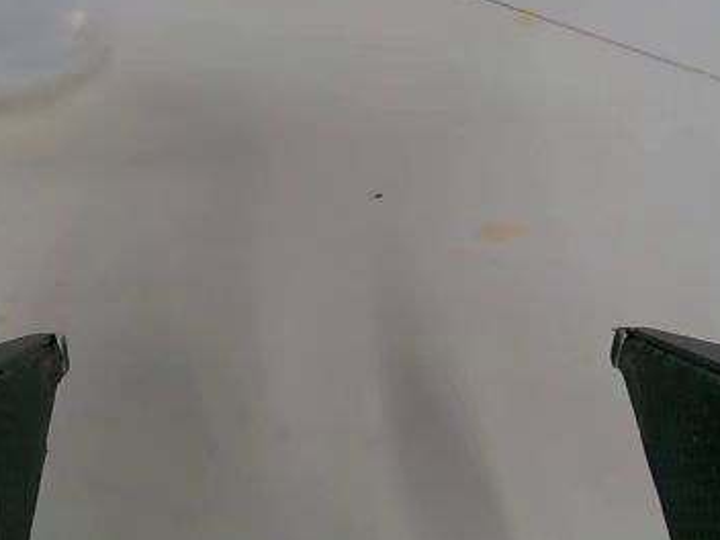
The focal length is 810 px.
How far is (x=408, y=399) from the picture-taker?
0.599 ft

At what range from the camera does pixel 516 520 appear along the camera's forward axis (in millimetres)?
160

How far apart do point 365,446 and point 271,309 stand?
1.82 inches

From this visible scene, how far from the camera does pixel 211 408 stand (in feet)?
0.57

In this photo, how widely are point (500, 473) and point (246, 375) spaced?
6.0cm

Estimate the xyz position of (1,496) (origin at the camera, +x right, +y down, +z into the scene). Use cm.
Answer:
(-3.5, 2.2, 7.6)

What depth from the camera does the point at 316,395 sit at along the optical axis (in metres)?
0.18

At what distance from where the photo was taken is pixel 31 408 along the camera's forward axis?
0.286 feet

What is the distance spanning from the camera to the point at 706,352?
8.9cm

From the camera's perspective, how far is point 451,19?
0.36m

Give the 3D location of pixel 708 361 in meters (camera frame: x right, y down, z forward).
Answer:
(0.036, 0.010, 0.086)

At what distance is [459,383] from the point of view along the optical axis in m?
0.19

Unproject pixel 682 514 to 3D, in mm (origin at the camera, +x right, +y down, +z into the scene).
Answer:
(35, 27, 89)

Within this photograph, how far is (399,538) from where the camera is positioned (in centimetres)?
15.6
